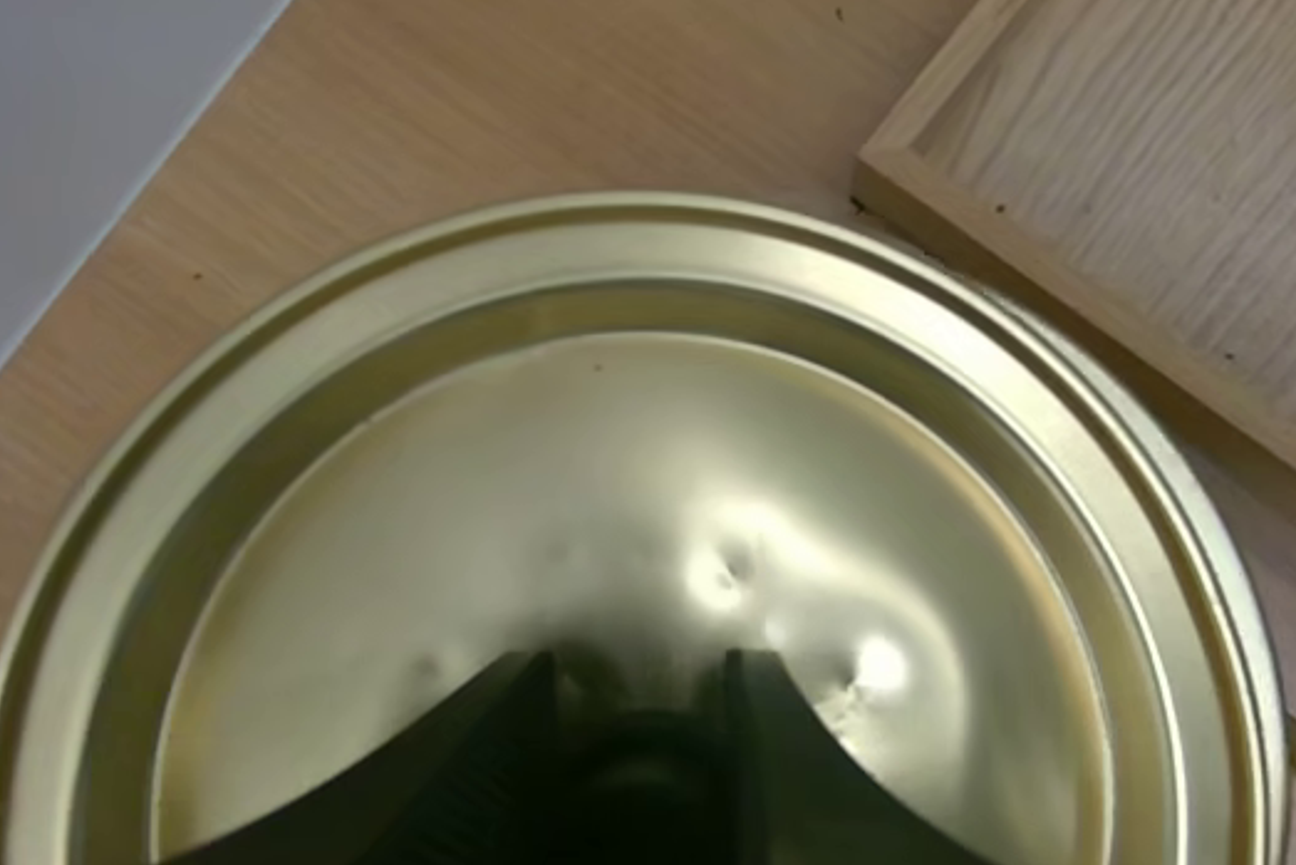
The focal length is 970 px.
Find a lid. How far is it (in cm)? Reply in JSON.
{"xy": [640, 434], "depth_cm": 14.5}
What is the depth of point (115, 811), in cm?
13.4
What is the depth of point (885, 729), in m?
0.142
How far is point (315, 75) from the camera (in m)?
0.246
